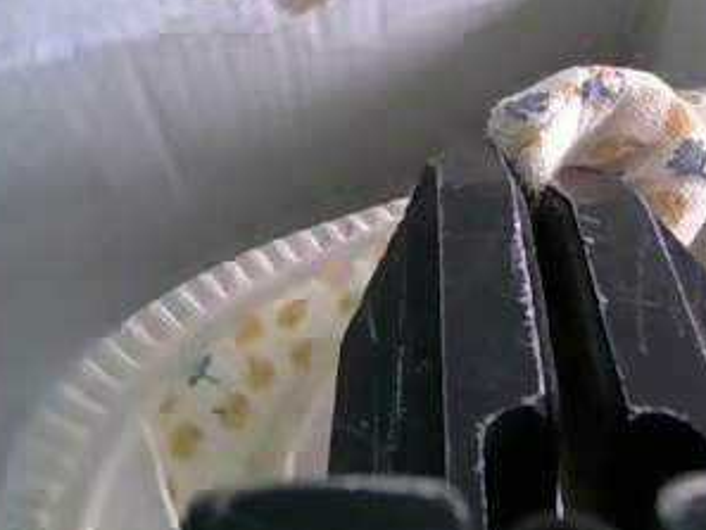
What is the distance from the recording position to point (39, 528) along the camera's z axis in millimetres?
149

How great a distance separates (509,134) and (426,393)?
38mm

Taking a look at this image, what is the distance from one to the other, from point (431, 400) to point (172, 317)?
81 mm

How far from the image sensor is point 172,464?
143mm

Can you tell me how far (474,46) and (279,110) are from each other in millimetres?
47

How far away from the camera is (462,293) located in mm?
70

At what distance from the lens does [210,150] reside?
8.28 inches

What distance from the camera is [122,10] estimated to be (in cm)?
18.2

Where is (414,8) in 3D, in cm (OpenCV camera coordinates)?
(1.3, -5.5, 19.7)

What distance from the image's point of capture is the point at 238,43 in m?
0.19

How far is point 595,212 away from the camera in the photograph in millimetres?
80

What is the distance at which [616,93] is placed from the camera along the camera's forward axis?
0.10m

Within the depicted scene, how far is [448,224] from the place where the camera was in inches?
3.06

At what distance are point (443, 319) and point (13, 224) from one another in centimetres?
16.6

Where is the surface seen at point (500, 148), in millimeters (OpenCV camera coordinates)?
(15, -12, 93)

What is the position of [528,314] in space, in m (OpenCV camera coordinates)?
(0.013, 0.004, 0.068)

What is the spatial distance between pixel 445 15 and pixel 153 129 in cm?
6.7
